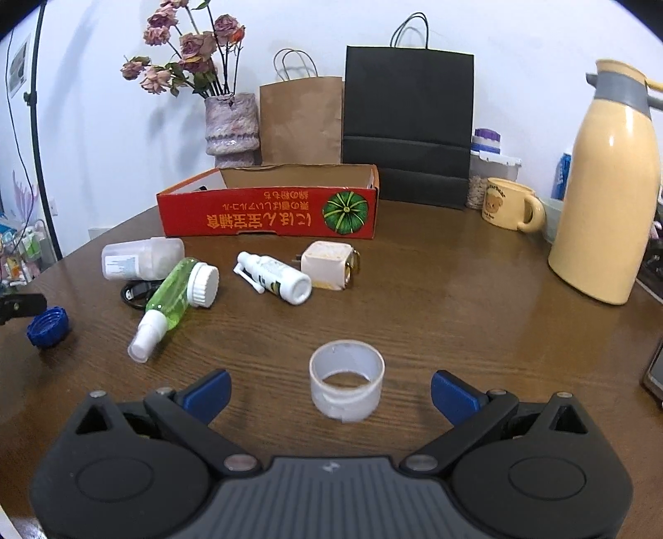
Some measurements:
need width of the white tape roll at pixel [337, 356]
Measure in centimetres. approx. 4.0 cm
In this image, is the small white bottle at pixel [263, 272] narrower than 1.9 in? yes
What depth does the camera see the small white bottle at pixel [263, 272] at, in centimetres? approx. 28.1 cm
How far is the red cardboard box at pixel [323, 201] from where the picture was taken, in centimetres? approx. 38.4 cm
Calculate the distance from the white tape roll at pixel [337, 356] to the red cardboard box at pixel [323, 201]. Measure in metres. approx. 0.249 m
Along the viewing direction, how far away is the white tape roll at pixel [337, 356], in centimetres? approx. 19.6 cm
